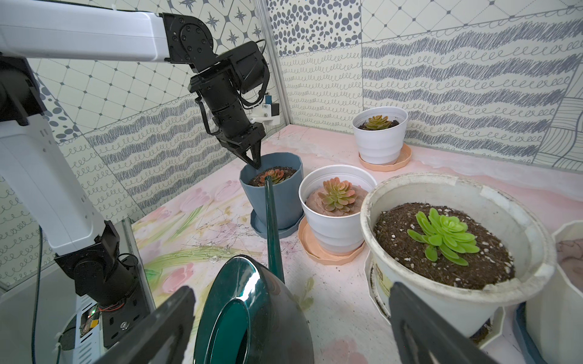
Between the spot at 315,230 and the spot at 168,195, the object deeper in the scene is the spot at 168,195.
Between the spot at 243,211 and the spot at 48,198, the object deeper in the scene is the spot at 243,211.
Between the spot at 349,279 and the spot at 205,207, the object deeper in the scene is the spot at 205,207.
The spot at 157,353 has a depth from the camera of 72 mm.
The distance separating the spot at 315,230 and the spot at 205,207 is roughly 394 mm.
